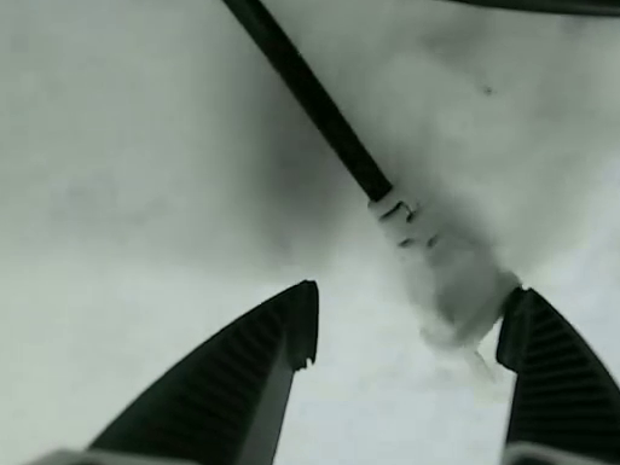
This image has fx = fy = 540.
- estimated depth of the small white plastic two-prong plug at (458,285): 12.8 cm.
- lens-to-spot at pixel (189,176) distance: 11.9 cm.
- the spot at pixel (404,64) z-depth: 10.8 cm.
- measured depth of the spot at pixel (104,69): 11.0 cm.
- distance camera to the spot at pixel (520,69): 10.8 cm.
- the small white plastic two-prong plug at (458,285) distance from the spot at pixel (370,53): 5.7 cm.
